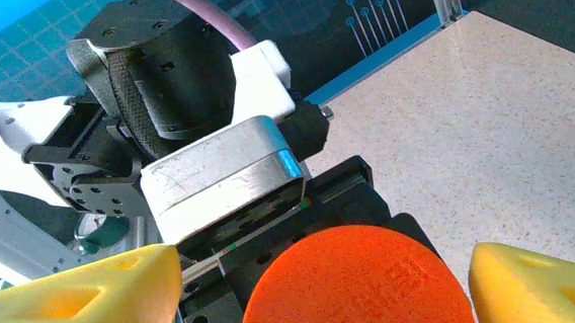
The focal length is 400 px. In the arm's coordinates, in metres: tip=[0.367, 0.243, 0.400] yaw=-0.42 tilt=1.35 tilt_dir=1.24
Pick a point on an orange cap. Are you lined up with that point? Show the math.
Orange cap: pixel (358, 290)
Spot straight below the gripper: (324, 263)
Gap right in the picture ≈ 0.008 m
Gap up in the picture ≈ -0.007 m
Picture right, in the arm's axes = (cos(yaw), sin(yaw)) = (cos(-0.42), sin(-0.42)) = (0.913, -0.408)
Picture up, in the arm's axes = (-sin(yaw), cos(yaw)) = (0.408, 0.913)
Move = gap right · picture right + gap up · picture up = 0.008 · (0.913, -0.408) + (-0.007) · (0.408, 0.913) = (0.004, -0.010) m
Goal = tip + move = (0.367, 0.243) + (0.004, -0.010) = (0.371, 0.233) m
Distance to move = √(0.004² + (-0.010)²) = 0.011 m
Lined up (within 0.02 m)? 0.011 < 0.02, so yes
